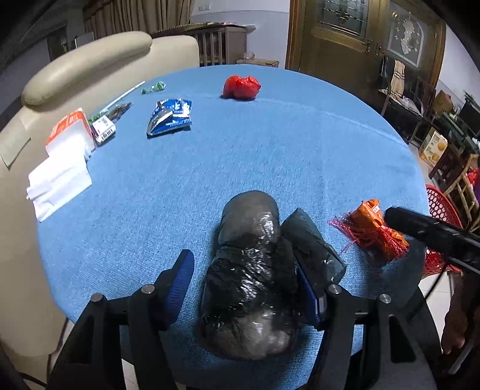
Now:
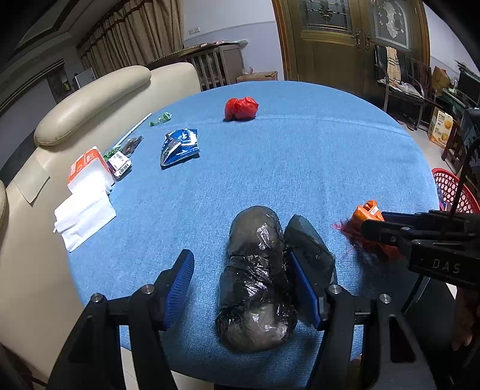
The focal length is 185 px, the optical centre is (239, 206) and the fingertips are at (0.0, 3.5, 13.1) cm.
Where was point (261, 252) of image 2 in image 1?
[262, 247]
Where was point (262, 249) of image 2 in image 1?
[264, 244]
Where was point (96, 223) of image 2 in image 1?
[70, 192]
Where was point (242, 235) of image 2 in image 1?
[240, 223]
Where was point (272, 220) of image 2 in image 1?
[275, 210]
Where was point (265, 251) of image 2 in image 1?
[268, 246]
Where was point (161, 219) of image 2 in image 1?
[140, 192]
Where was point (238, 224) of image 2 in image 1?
[235, 210]
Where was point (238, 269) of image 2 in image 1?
[235, 264]
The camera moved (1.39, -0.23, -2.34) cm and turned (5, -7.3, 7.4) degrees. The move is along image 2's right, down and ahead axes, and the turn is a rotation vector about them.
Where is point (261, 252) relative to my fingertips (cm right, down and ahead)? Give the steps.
Same point in image 1: (262, 247)
Lens distortion: small
Without the rotation = (262, 247) rotated by (-5, 7.3, -7.4) degrees = (294, 261)
Shift in x = 294 - 261 = 33 px
Pixels from centre = 294 - 239 = 55 px
Depth = (focal length * move right - pixels from centre * move ahead) / shift = (185 * 1.39 - 55 * (-2.34)) / 33 = (257.15 - (-128.7)) / 33 = 385.85 / 33 = 11.7 cm
Right of the camera = (x - centre x) * depth / focal length = (261 - 239) * 11.7 / 185 = 1.4 cm
Down from the camera = (y - centre y) * depth / focal length = (252 - 206) * 11.7 / 185 = 2.9 cm
From the fingertips = (right, down, depth) - fingertips = (1.4, 2.9, 11.7) - (0.0, 3.5, 13.1) = (1.4, -0.6, -1.4) cm
Between the fingers? yes
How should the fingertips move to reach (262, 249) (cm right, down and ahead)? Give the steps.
Same point in image 1: (264, 244)
Lens distortion: small
Without the rotation = (264, 244) rotated by (-5, 7.3, -7.4) degrees = (295, 257)
Shift in x = 295 - 262 = 33 px
Pixels from centre = 295 - 239 = 56 px
Depth = (focal length * move right - pixels from centre * move ahead) / shift = (185 * 1.39 - 56 * (-2.34)) / 33 = (257.15 - (-131.04)) / 33 = 388.19 / 33 = 11.8 cm
Right of the camera: about 1.5 cm
Down from the camera: about 2.9 cm
From the fingertips = (right, down, depth) - fingertips = (1.5, 2.9, 11.8) - (0.0, 3.5, 13.1) = (1.5, -0.6, -1.3) cm
Between the fingers? yes
